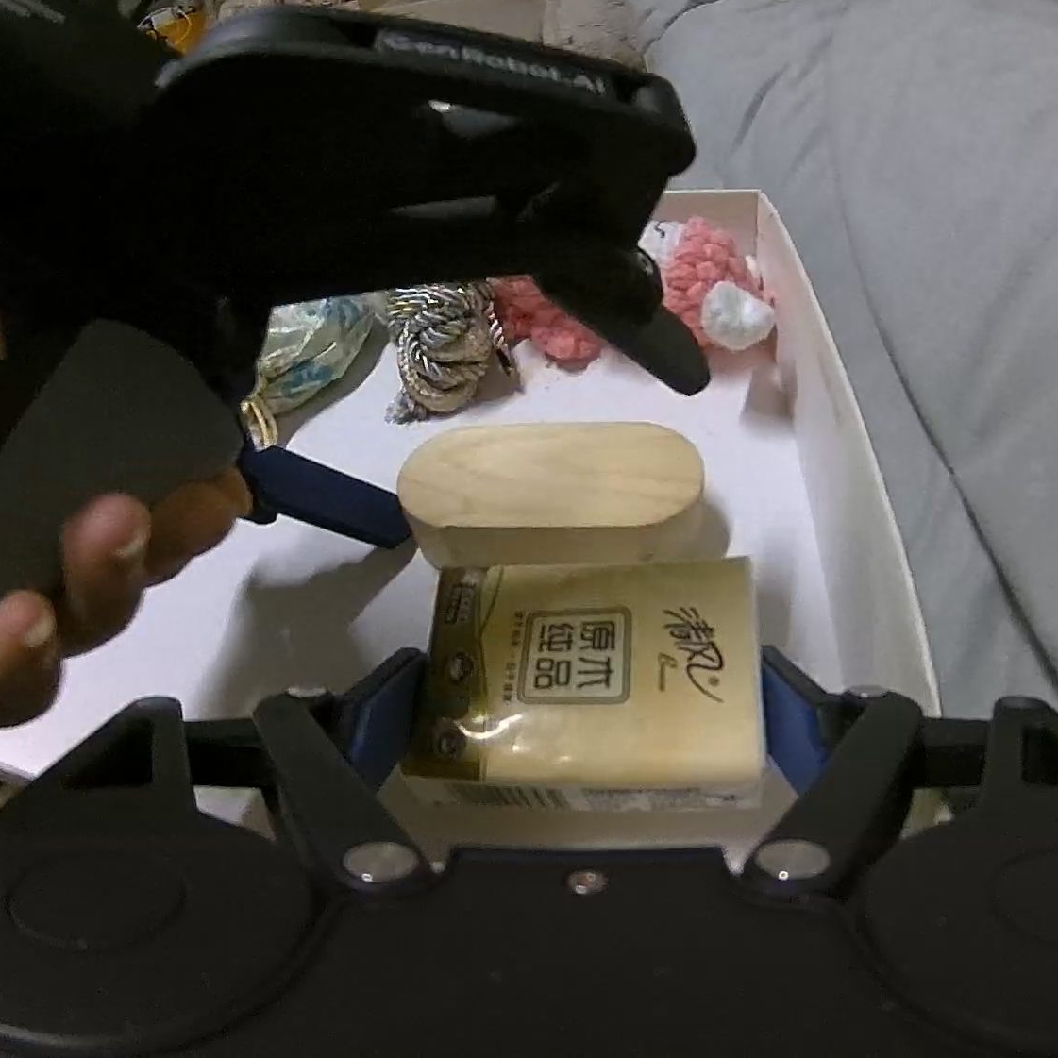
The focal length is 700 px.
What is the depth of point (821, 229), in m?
0.253
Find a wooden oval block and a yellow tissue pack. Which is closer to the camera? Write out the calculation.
Wooden oval block: at (507, 493), depth ≈ 20.1 cm
Yellow tissue pack: at (575, 685), depth ≈ 11.9 cm
Depths: 11.9 < 20.1
Closer to the camera: yellow tissue pack
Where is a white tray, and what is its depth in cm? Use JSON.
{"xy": [286, 604], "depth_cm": 20.9}
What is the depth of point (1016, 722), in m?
0.076
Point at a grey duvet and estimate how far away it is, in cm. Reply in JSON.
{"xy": [1041, 152], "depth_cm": 15.6}
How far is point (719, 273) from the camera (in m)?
0.245
